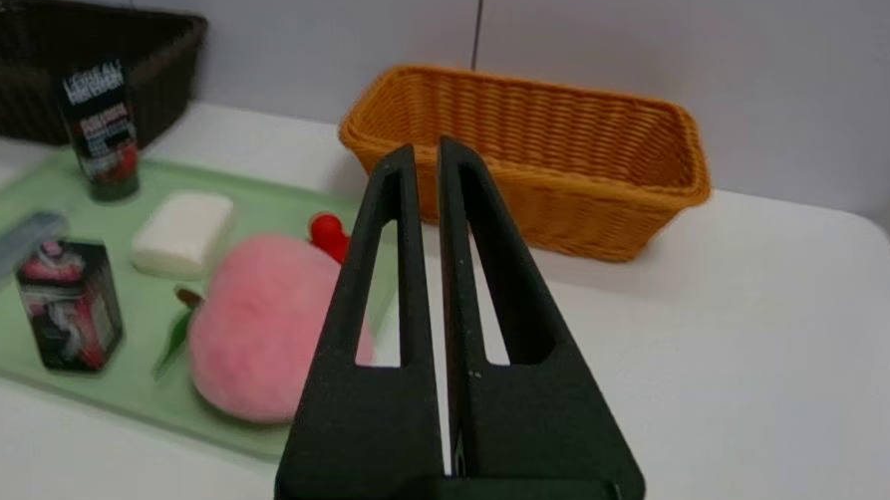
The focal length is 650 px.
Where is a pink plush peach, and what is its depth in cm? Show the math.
Location: (261, 314)
Edges: (229, 412), (284, 236)
Span in the image = √((284 − 229)² + (412 − 236)²) = 184 px
Actual span ≈ 10.7 cm
Depth = focal length × actual span ÷ span in the image = 650 × 10.7 ÷ 184 = 37.8 cm
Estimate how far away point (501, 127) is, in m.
0.660
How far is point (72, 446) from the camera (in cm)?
36.5
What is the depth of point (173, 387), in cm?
40.5
